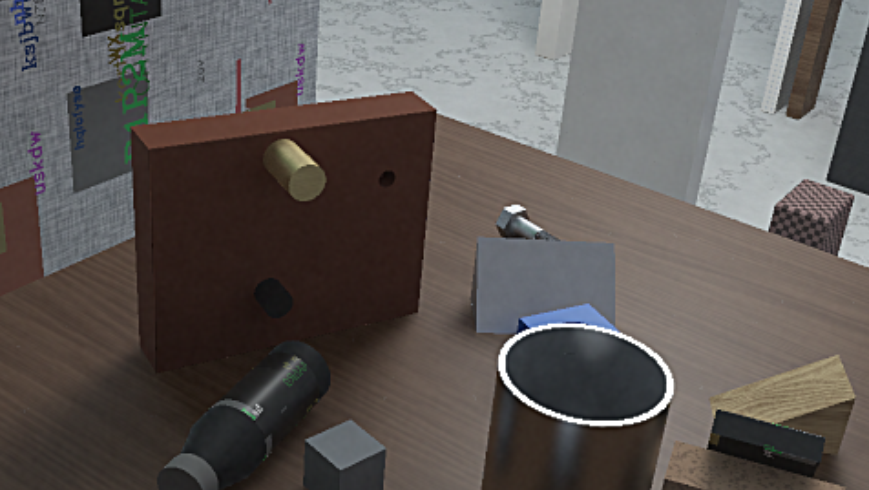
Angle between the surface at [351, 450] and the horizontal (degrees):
0°
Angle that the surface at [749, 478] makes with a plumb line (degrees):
90°
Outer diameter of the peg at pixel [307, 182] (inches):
1 inch
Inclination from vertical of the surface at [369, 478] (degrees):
0°
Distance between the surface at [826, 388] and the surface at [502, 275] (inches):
9 inches
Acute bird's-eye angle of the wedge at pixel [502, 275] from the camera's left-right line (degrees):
4°
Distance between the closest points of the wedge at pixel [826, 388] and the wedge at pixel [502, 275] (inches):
3 inches
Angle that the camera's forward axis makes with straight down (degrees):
61°
